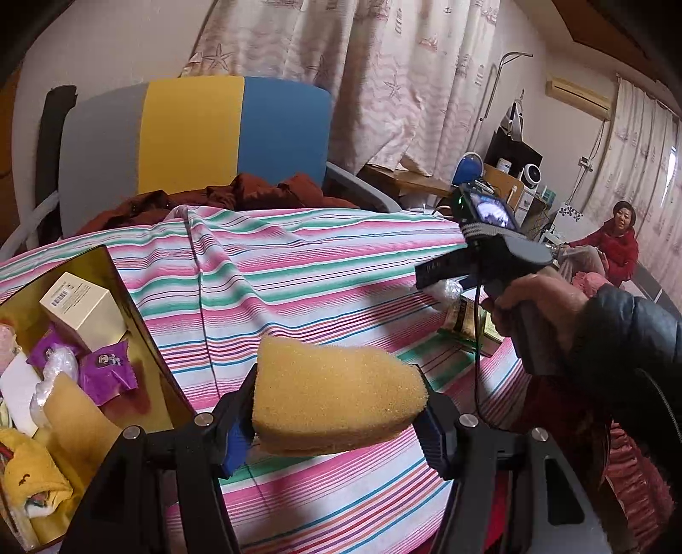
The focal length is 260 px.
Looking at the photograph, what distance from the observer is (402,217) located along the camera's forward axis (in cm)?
62.0

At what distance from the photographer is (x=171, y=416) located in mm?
161

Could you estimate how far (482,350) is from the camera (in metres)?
0.293

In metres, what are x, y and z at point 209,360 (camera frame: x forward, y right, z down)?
(0.209, -0.111, 0.056)

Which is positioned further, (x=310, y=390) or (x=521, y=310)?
(x=521, y=310)

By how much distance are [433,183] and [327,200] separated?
887mm

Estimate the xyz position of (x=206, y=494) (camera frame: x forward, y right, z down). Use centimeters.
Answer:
(4.3, -3.0, 4.6)

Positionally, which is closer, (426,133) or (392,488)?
(392,488)

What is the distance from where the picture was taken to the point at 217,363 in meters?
0.209

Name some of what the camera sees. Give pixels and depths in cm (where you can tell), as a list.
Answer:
- cream carton [83,311]
- gold-walled box [124,307]
- striped cloth-covered counter [299,264]: 36.4 cm
- yellow cloth [32,473]
- yellow wedge-shaped foam sponge [337,394]: 9.0 cm

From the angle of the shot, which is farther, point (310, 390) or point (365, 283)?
point (365, 283)

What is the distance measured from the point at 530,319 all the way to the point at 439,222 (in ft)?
1.854

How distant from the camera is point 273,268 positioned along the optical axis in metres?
0.345

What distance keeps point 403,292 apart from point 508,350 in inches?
7.16

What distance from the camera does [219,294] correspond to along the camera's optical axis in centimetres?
27.6

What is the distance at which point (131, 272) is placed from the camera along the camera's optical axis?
0.275 meters

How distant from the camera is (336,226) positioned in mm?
493

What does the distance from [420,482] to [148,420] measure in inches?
8.64
